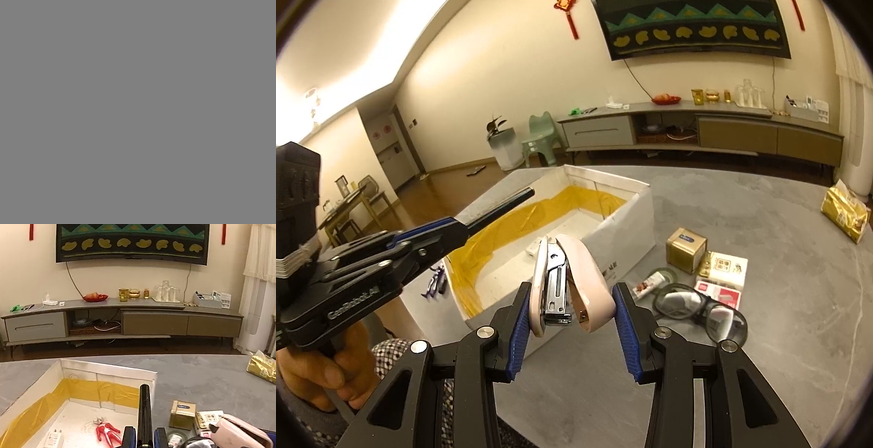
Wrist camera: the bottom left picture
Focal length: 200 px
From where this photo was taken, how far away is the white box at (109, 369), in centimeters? Approximately 39.6 cm.
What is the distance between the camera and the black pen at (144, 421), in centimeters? Approximately 13.1 cm.
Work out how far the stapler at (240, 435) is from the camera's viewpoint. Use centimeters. Approximately 12.6 cm.
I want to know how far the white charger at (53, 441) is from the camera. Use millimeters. Approximately 312 mm.
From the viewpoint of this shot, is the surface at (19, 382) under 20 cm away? No.
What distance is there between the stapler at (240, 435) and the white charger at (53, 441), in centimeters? Approximately 33.4 cm.
